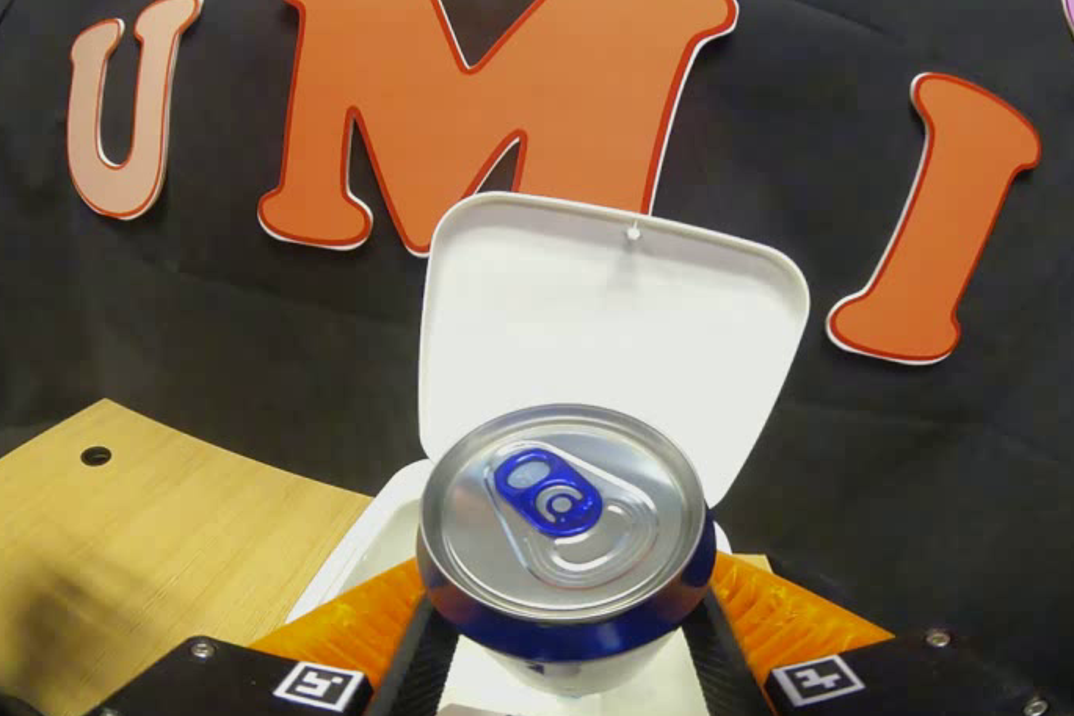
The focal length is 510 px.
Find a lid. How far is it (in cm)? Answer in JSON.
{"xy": [609, 309], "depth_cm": 24.1}
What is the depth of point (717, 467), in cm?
27.0
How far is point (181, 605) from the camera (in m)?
0.360
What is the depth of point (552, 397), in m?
0.266
